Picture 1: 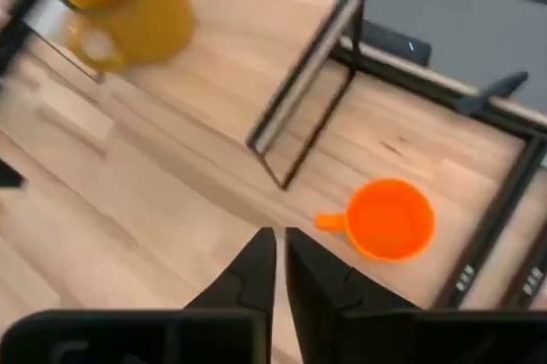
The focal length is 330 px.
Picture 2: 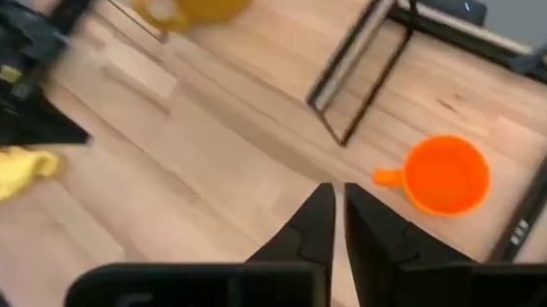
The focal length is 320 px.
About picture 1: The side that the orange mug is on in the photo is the right.
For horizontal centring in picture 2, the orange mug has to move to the left.
